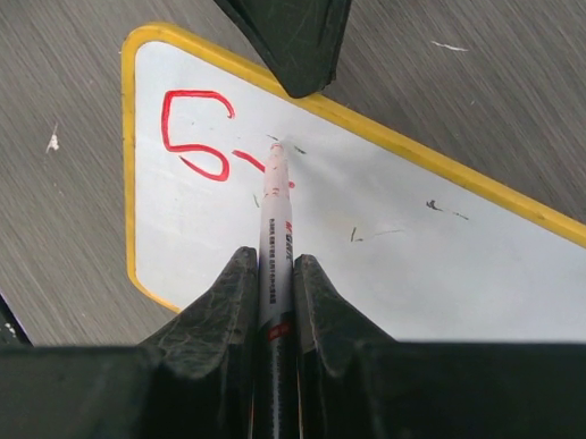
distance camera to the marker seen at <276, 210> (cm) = 15.1
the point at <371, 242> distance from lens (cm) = 20.4
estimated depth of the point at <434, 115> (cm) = 33.8
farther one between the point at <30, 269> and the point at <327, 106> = point at <30, 269>
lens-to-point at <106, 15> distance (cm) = 35.2
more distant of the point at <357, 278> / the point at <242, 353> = point at <357, 278>
